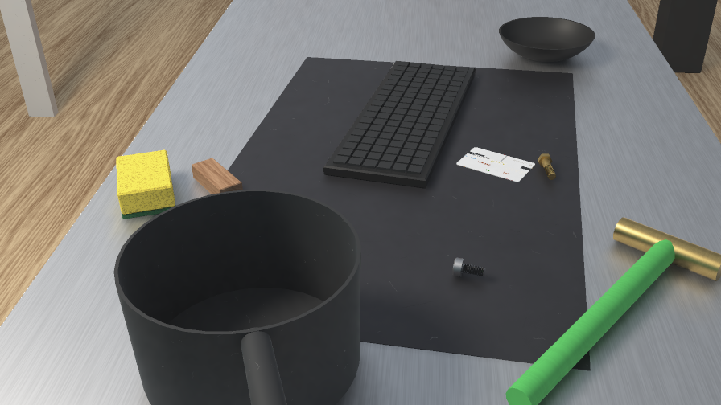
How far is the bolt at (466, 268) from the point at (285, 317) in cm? ~19 cm
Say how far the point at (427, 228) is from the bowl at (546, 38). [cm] Looks like 62 cm.
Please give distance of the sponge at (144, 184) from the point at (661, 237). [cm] Looks like 57 cm.
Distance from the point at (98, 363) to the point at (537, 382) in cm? Roughly 38 cm.
